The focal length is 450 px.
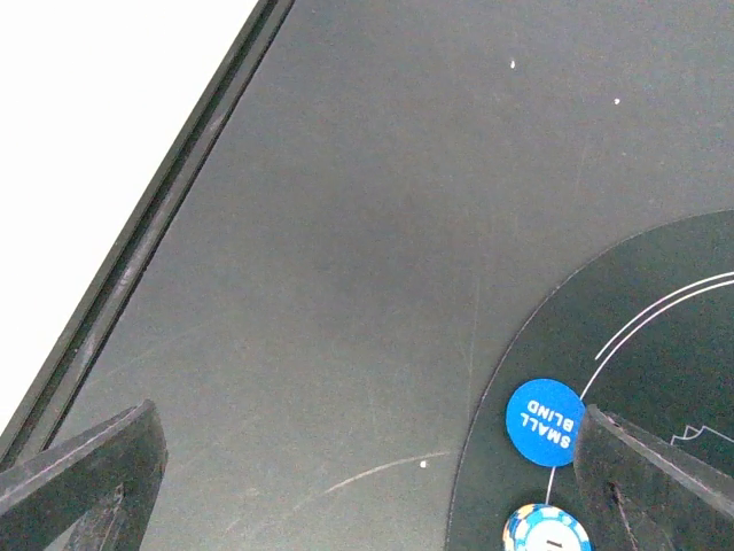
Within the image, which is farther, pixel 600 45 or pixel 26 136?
pixel 600 45

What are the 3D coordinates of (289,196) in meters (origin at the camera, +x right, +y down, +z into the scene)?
(-0.054, -0.056, 0.309)

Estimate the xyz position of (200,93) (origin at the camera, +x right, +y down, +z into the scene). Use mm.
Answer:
(-143, -157, 379)

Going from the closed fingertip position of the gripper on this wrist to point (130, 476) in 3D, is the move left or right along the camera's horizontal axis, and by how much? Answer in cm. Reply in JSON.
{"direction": "left", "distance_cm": 4.5}

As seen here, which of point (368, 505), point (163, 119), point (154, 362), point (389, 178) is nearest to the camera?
point (368, 505)

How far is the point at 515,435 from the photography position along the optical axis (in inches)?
10.04

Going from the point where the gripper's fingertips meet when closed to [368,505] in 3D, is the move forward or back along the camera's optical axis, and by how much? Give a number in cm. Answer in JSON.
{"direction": "forward", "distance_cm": 15.0}

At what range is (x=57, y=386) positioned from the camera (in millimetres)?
280

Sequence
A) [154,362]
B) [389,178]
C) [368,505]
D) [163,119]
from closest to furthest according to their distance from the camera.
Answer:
[368,505] → [154,362] → [389,178] → [163,119]

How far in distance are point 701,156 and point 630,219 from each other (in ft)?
0.274

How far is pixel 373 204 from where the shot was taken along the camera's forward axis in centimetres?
30.9

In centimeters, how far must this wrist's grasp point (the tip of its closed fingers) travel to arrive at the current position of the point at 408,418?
17.5

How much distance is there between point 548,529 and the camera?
230 mm

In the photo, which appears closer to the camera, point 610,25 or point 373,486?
point 373,486

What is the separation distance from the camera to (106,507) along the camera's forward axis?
0.082m

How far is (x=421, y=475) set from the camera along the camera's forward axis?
0.826 ft

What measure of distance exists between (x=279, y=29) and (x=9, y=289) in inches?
10.64

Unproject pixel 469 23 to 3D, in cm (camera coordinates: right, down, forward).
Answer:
(8.3, -21.1, 36.9)

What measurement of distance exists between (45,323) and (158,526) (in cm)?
15.1

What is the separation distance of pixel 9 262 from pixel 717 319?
1.446ft

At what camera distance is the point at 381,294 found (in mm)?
287

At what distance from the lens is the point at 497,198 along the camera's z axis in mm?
313

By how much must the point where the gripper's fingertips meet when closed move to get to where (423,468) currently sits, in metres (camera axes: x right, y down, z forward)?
(0.030, 0.074, 0.157)

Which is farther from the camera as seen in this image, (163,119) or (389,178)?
(163,119)

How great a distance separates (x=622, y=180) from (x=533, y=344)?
0.144 m

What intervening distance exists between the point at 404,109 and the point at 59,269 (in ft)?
0.870

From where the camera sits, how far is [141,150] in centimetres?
34.0
